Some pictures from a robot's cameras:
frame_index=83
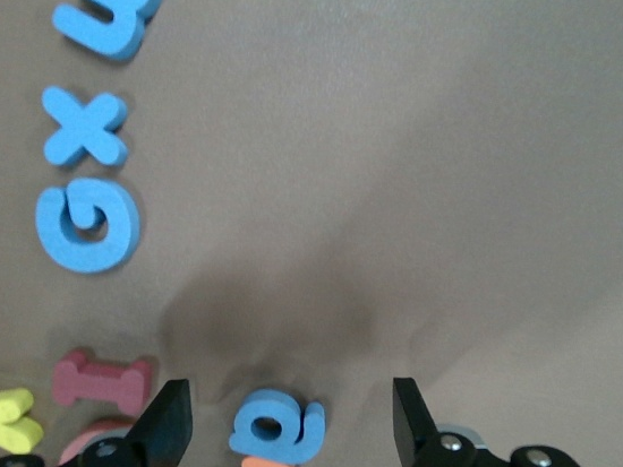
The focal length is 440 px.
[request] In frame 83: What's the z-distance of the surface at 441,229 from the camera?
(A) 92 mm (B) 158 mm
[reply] B
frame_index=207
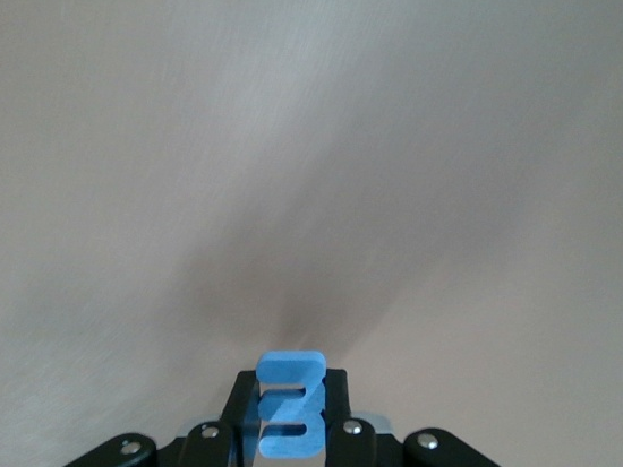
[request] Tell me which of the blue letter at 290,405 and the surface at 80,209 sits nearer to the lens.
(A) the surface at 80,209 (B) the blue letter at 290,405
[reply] B
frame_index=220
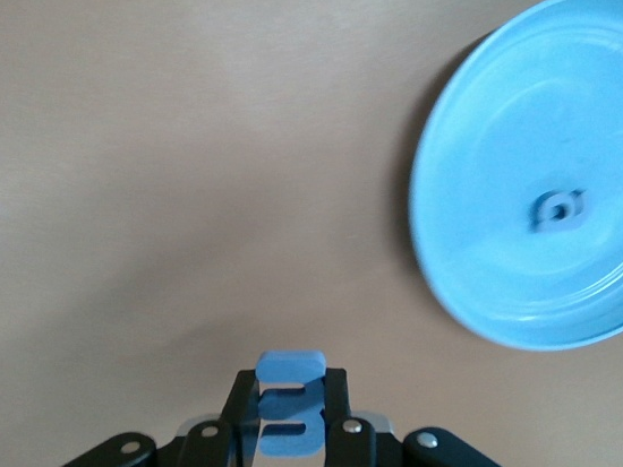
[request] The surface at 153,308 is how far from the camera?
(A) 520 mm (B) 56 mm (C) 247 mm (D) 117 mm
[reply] C
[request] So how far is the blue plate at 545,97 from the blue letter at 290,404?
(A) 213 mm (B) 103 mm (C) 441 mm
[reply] A
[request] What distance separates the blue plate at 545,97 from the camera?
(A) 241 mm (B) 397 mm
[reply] A
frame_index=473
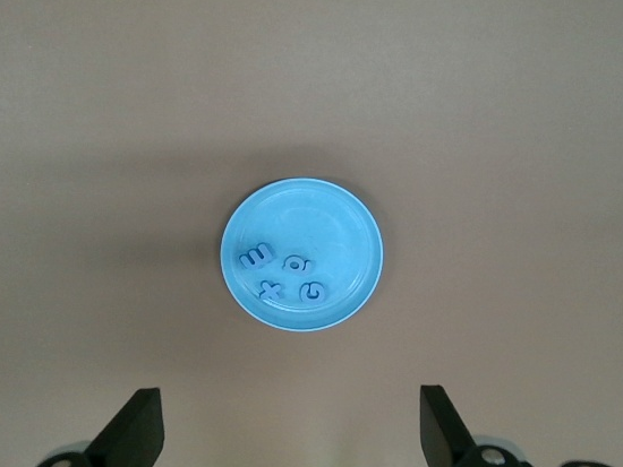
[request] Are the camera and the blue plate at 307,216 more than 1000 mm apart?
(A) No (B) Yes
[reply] A
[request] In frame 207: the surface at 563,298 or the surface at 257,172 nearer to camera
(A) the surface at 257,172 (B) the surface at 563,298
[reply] A
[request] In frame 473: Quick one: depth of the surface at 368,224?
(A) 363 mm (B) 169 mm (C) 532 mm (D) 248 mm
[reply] C
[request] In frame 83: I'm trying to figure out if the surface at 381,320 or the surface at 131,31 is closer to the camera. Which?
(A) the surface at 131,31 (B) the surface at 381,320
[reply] A
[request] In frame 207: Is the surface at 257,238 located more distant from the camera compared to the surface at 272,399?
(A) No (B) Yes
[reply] B
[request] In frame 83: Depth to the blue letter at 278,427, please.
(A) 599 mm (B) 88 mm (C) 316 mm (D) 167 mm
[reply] D
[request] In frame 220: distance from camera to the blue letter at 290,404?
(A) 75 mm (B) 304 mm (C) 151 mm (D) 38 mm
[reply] C
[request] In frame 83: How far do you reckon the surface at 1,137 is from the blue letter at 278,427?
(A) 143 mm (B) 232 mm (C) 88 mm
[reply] A
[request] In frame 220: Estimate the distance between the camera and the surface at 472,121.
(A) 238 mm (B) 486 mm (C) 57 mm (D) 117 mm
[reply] A
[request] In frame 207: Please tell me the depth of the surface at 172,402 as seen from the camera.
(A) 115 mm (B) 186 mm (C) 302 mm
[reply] B
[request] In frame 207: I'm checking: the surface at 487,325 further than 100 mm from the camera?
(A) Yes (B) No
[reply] A
